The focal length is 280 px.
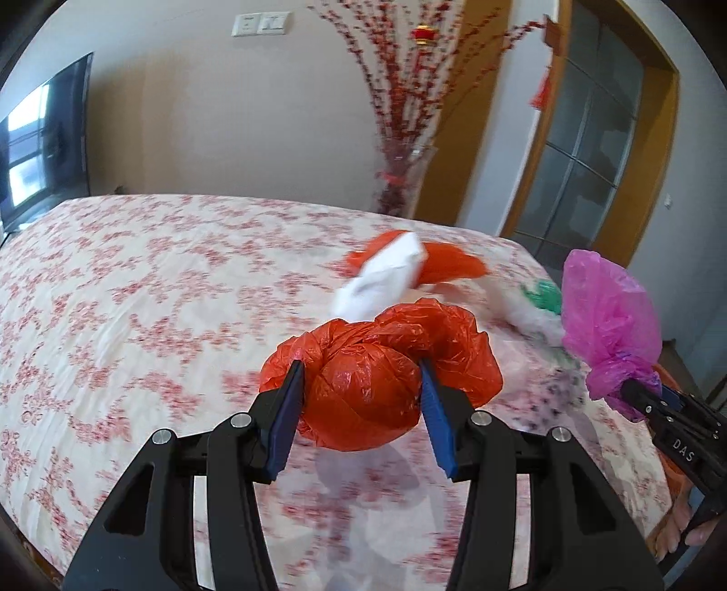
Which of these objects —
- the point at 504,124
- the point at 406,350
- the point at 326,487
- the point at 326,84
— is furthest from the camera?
the point at 504,124

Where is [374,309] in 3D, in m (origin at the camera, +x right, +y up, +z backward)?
(0.008, -0.010, -0.199)

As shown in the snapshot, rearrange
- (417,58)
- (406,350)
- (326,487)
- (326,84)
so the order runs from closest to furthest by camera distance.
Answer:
1. (406,350)
2. (326,487)
3. (417,58)
4. (326,84)

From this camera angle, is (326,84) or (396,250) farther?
(326,84)

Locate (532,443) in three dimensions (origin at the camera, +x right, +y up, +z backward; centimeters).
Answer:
(5.1, -4.4, -6.4)

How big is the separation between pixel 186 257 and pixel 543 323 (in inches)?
16.52

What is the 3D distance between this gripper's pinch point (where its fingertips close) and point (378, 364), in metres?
0.030

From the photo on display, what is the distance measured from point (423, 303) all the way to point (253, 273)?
0.223 m

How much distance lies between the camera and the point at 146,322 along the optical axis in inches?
7.93

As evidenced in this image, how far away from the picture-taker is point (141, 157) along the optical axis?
705 millimetres

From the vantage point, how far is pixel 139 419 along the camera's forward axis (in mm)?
134

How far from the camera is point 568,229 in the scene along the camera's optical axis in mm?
1296

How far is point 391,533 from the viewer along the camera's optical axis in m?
0.119

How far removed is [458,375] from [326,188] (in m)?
0.872

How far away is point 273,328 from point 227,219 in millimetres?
249

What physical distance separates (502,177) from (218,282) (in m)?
0.962

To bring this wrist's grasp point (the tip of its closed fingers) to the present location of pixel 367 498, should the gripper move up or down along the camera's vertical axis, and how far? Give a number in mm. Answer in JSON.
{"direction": "down", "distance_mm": 87}

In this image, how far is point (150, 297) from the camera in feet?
0.739

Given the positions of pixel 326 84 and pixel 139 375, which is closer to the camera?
pixel 139 375

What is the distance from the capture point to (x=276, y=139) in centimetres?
76.0

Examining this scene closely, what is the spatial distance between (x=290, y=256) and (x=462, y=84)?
2.557 ft

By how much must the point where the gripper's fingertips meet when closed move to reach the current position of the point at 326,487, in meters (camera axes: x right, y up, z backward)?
(-0.022, -0.080, -0.008)

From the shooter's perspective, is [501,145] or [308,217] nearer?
[308,217]

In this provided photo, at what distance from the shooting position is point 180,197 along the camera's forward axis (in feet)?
1.439

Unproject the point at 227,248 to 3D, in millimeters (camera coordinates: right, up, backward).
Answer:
(-171, 59, -322)

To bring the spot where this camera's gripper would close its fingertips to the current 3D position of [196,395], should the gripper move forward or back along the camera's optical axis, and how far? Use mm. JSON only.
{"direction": "forward", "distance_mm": 35}

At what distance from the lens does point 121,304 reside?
207 millimetres
